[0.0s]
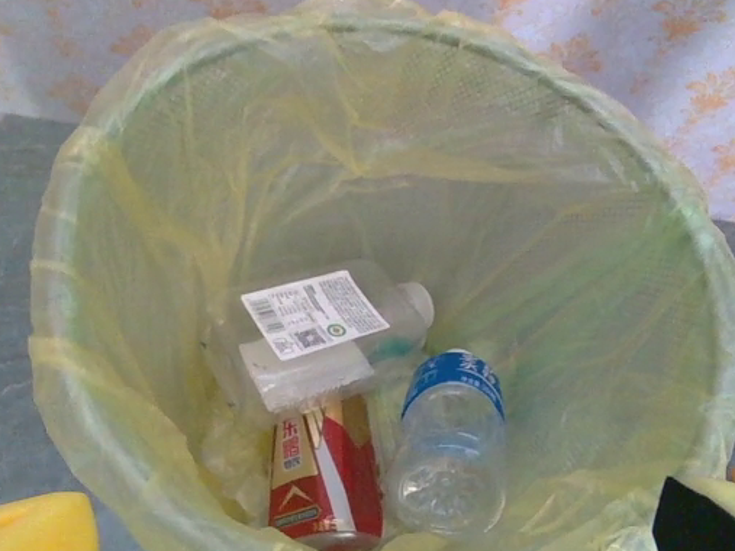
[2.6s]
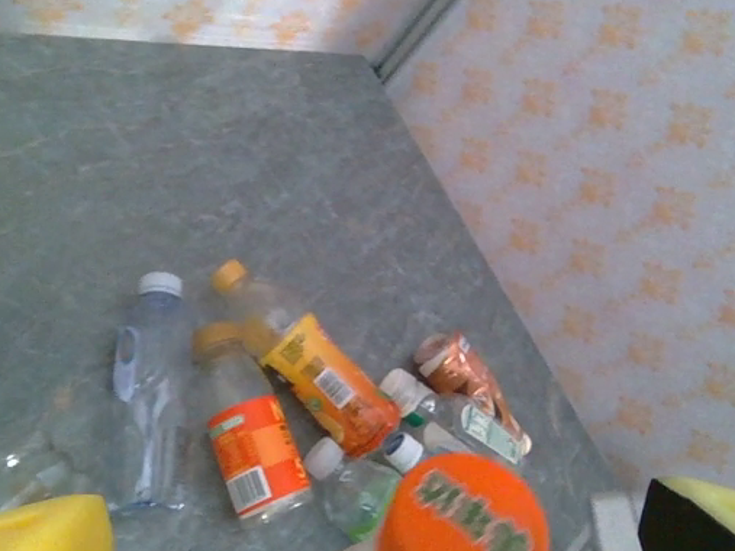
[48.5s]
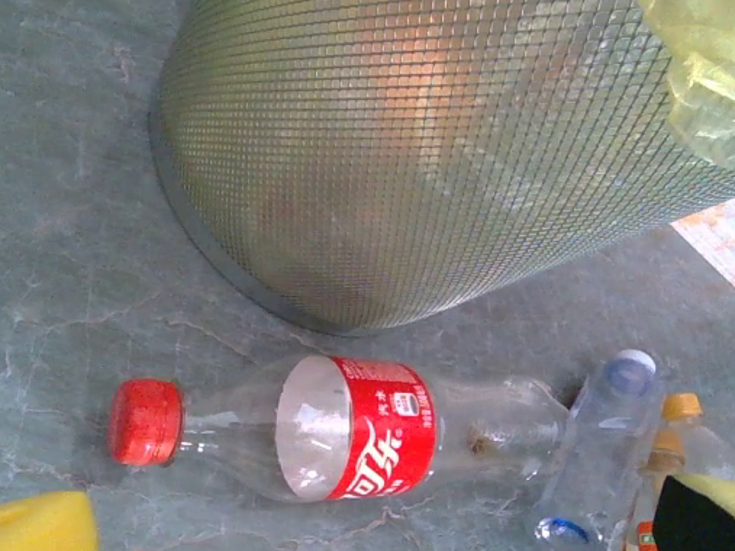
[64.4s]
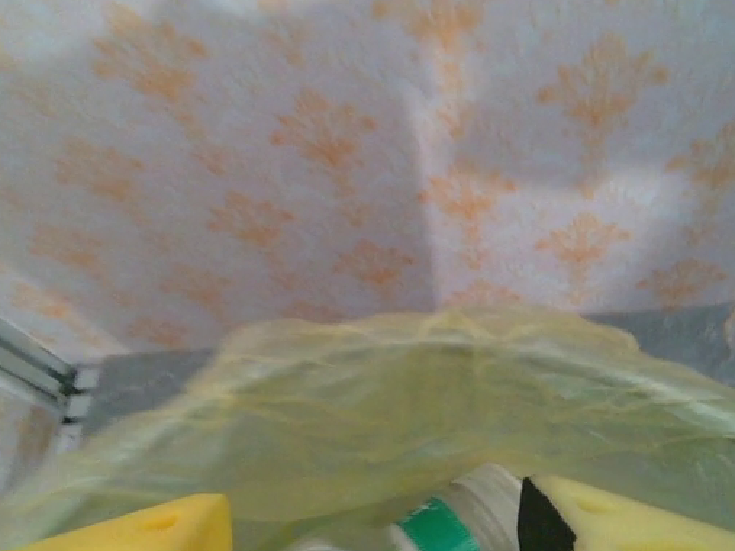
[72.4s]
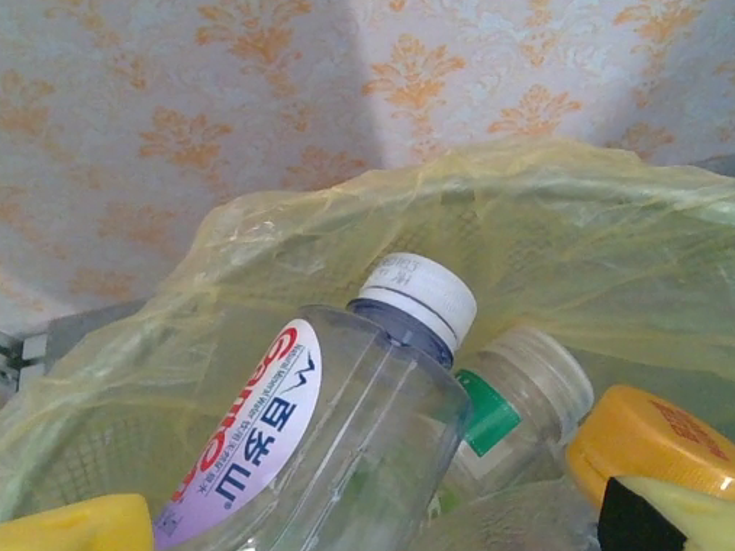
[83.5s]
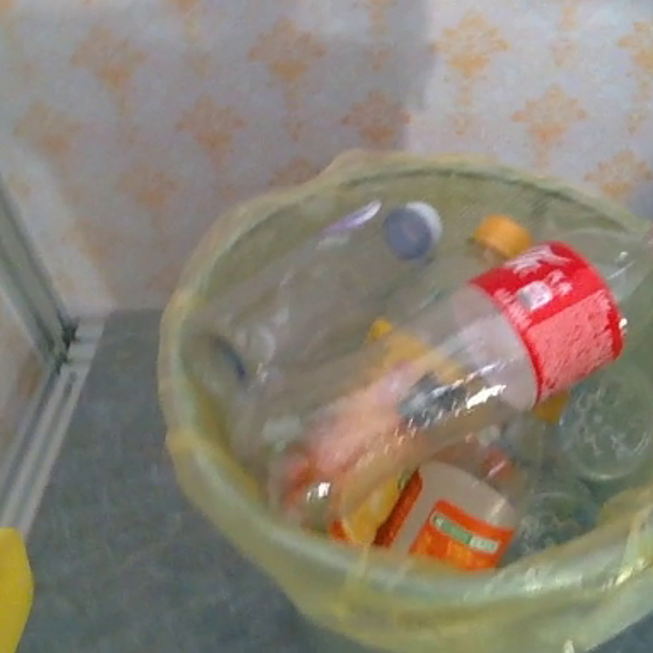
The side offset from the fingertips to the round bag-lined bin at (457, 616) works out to 4 cm right.
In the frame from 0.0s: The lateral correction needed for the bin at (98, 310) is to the left.
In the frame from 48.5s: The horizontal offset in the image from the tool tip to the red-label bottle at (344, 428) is 1 cm left.
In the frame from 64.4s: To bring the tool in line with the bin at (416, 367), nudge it right.
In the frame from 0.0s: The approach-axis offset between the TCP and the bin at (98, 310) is 11 cm.
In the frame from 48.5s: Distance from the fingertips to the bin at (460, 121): 12 cm.
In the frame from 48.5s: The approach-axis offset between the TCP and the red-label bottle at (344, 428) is 11 cm.
